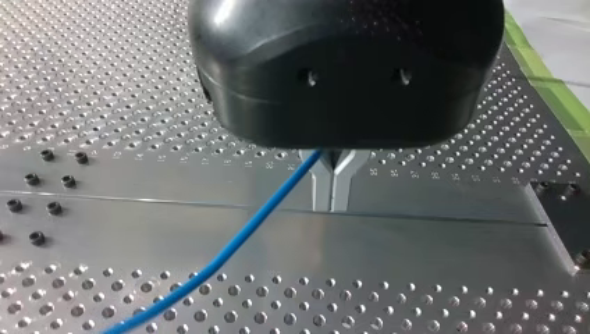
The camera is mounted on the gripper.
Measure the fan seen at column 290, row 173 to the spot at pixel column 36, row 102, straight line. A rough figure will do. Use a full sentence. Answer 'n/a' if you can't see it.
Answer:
n/a
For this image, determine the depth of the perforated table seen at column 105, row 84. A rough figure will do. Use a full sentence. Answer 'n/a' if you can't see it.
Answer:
The perforated table seen at column 105, row 84 has a depth from the camera of 467 mm.
